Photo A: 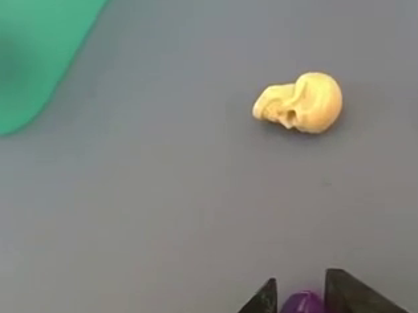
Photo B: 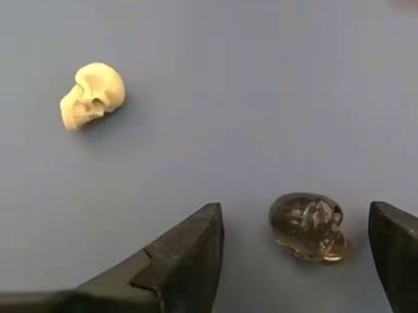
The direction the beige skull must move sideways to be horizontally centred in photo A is left.
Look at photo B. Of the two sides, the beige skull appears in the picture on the left.
